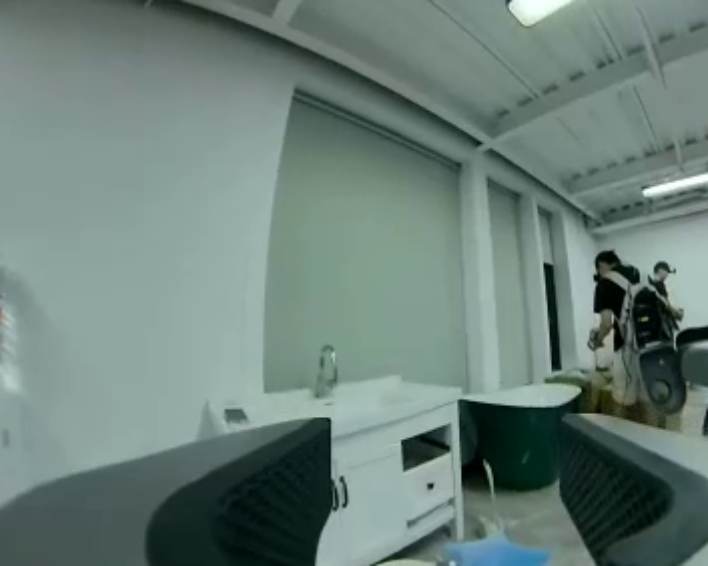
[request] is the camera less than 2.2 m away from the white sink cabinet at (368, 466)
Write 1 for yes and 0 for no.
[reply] 1
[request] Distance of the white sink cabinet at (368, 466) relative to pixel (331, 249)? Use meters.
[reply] 1.151 m
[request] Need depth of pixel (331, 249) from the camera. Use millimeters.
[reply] 1800 mm
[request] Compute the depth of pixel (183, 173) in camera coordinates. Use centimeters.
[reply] 132.8 cm
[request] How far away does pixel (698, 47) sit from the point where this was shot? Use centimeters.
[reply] 73.4 cm
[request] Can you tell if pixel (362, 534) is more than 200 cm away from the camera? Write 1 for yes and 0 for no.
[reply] 0
